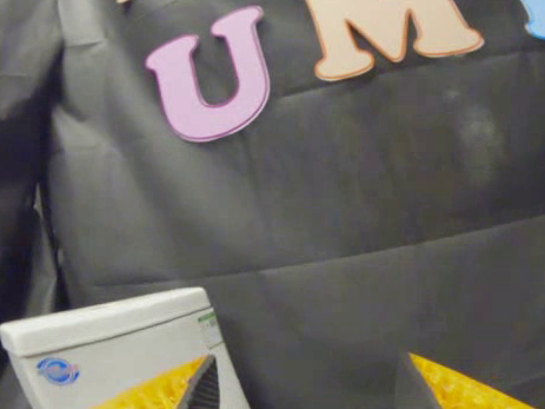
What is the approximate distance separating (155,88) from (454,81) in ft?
2.12

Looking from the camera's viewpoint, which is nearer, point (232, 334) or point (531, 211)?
point (531, 211)

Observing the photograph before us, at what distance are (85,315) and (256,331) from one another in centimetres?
39.3

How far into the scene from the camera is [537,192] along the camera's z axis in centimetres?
57.2

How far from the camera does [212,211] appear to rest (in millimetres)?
783

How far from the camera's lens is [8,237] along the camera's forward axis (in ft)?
2.41

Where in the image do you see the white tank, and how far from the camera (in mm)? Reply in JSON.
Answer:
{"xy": [115, 351], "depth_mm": 421}

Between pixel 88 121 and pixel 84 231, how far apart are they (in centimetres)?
31.3

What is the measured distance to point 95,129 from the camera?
88.4 cm

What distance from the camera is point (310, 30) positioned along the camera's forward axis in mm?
684

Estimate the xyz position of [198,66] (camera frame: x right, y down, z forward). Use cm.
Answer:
(-16.9, -34.7, 79.3)

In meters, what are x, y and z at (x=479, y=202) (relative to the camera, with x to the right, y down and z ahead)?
(0.360, -0.007, 0.605)

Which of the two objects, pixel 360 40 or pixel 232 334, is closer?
pixel 360 40

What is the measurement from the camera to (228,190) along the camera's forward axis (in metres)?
0.77

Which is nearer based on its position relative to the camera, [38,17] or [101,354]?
[101,354]

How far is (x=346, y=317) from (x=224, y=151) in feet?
1.46

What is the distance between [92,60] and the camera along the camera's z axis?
89.1 centimetres

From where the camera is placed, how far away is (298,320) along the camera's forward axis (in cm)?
70.0
